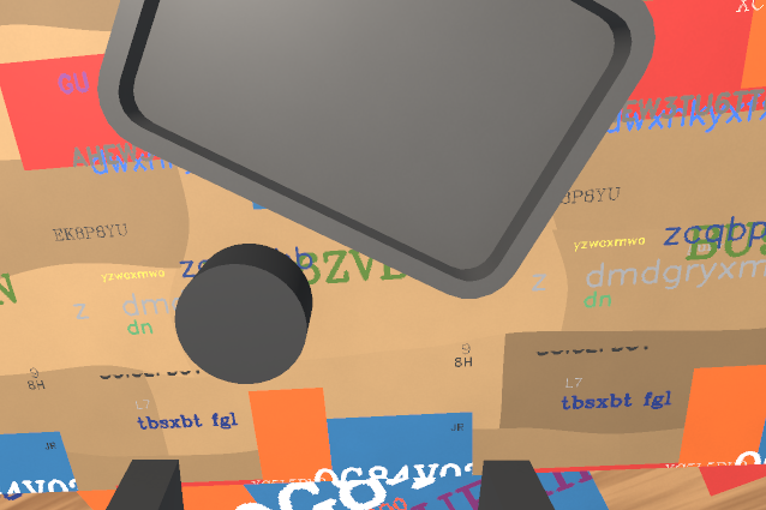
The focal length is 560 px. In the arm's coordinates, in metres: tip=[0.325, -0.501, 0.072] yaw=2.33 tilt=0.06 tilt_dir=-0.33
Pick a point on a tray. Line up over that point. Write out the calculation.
Tray: pixel (383, 114)
Going straight down, the gripper lands at: (344, 330)
Error right in the picture ≈ 0.010 m
Error up in the picture ≈ 0.070 m
Picture right, in the arm's axes = (cos(yaw), sin(yaw)) = (cos(2.33), sin(2.33)) = (-0.688, 0.725)
Picture up, in the arm's axes = (-sin(yaw), cos(yaw)) = (-0.725, -0.688)
Move = error right · picture right + error up · picture up = 0.010 · (-0.688, 0.725) + 0.070 · (-0.725, -0.688) = (-0.058, -0.041) m
Goal = tip + move = (0.325, -0.501) + (-0.058, -0.041) = (0.267, -0.542) m
Length of the move = √((-0.058)² + (-0.041)²) = 0.071 m
Lined up before the move (within 0.02 m)? 0.071 ≥ 0.02, so no
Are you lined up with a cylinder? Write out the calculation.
Cylinder: pixel (245, 315)
Going straight down, the gripper lands at: (344, 330)
Error right in the picture ≈ -0.029 m
Error up in the picture ≈ 0.014 m
Picture right, in the arm's axes = (cos(yaw), sin(yaw)) = (cos(2.33), sin(2.33)) = (-0.688, 0.725)
Picture up, in the arm's axes = (-sin(yaw), cos(yaw)) = (-0.725, -0.688)
Move = error right · picture right + error up · picture up = -0.029 · (-0.688, 0.725) + 0.014 · (-0.725, -0.688) = (0.010, -0.031) m
Goal = tip + move = (0.325, -0.501) + (0.010, -0.031) = (0.335, -0.532) m
Length of the move = √(0.010² + (-0.031)²) = 0.033 m
Lined up (within 0.02 m)? 0.033 ≥ 0.02, so no
